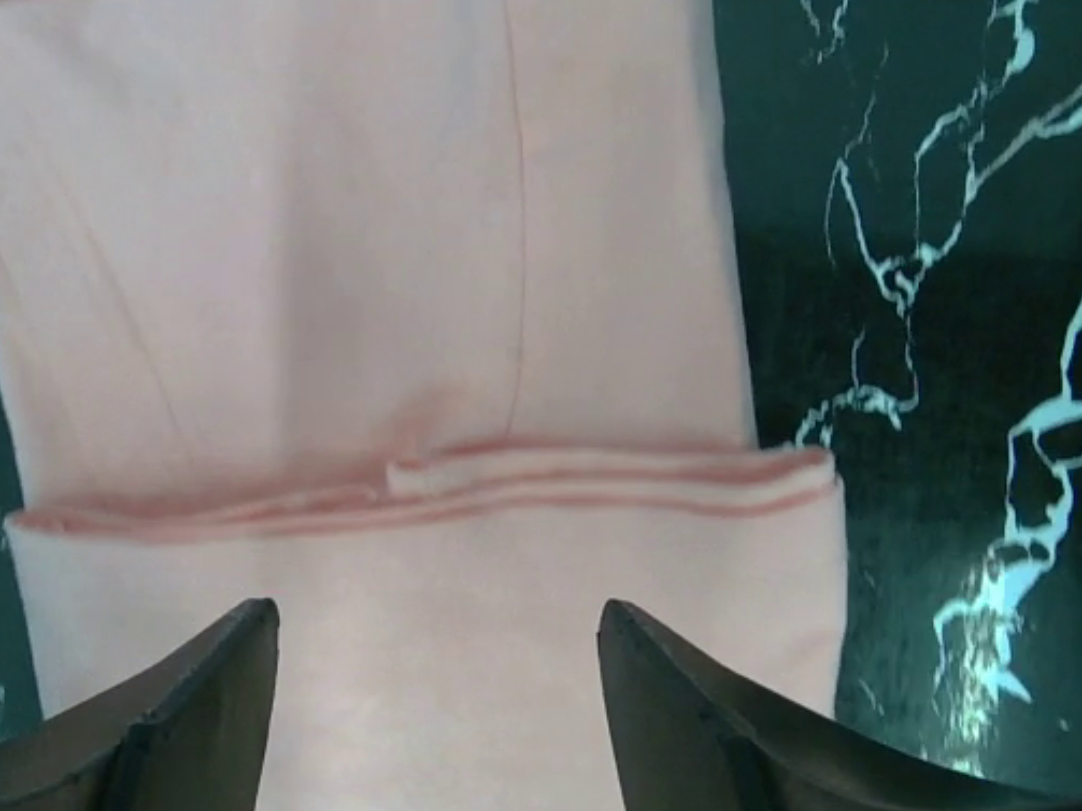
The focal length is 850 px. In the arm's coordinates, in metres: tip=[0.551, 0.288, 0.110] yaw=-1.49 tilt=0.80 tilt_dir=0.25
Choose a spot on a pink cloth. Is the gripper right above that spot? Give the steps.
Pink cloth: at (358, 267)
Spot straight below the gripper: (492, 558)
Offset right in the picture ≈ -0.037 m
Offset up in the picture ≈ 0.079 m
Picture right, in the arm's axes = (cos(yaw), sin(yaw)) = (cos(-1.49), sin(-1.49)) = (0.081, -0.997)
Picture up, in the arm's axes = (-sin(yaw), cos(yaw)) = (0.997, 0.081)
Move = offset right · picture right + offset up · picture up = -0.037 · (0.081, -0.997) + 0.079 · (0.997, 0.081) = (0.076, 0.043) m
Goal = tip + move = (0.551, 0.288) + (0.076, 0.043) = (0.627, 0.331) m
Distance to move = √(0.076² + 0.043²) = 0.087 m
Lined up (within 0.02 m)? 0.087 ≥ 0.02, so no
